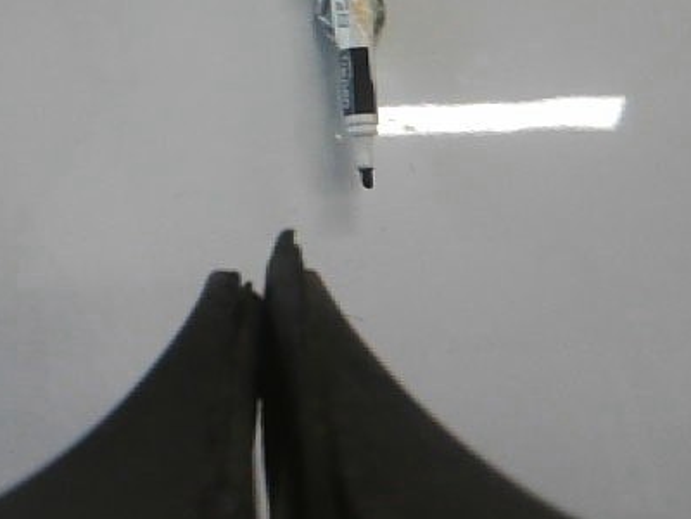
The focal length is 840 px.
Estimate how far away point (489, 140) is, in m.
0.374
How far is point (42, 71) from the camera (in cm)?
38.4
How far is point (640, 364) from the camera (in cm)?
36.5
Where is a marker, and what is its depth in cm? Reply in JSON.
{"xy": [353, 11], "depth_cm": 35.7}
